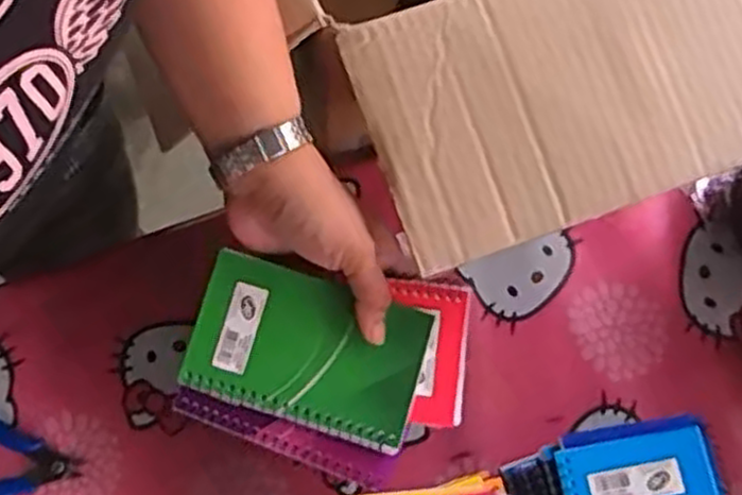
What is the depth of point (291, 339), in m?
0.47
